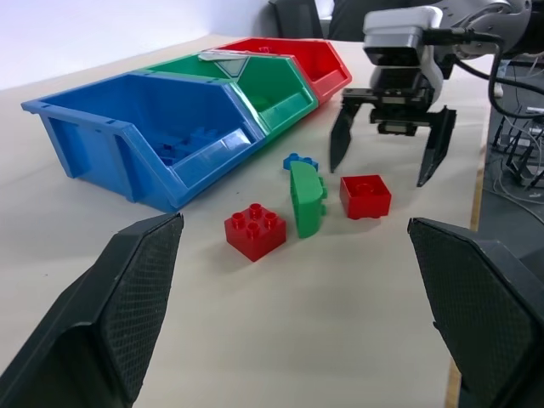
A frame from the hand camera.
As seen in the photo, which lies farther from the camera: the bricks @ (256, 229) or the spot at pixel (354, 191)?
the spot at pixel (354, 191)
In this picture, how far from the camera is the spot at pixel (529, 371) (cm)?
approximately 5.7 cm
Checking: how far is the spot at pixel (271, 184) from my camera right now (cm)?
approximately 30.9 cm
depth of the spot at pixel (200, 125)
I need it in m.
approximately 0.347 m
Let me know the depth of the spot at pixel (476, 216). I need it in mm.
approximately 248 mm
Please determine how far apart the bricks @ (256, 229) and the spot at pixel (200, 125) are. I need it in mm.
approximately 174 mm
